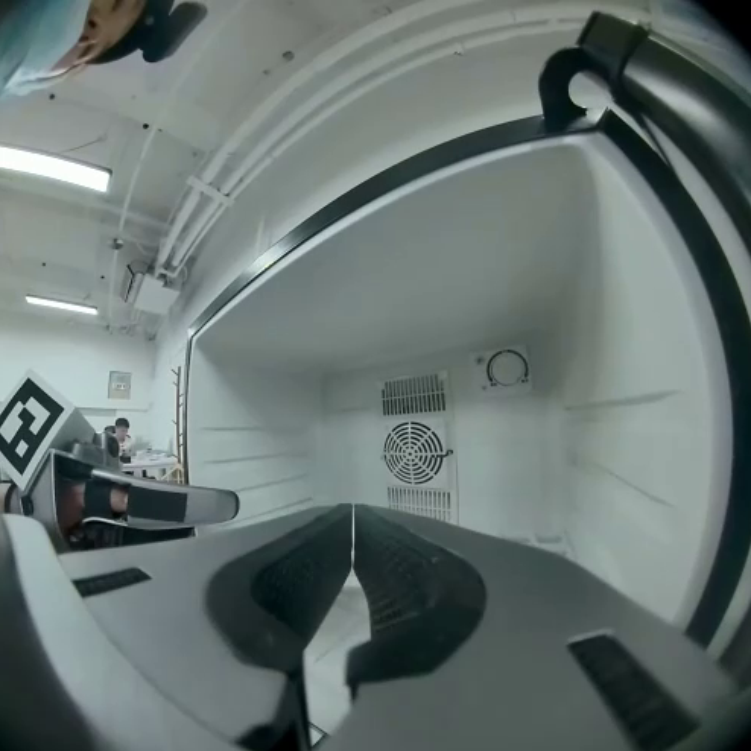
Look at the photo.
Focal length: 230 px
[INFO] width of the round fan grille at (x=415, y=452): 0.079 meters
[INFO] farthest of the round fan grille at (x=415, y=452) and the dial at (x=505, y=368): the round fan grille
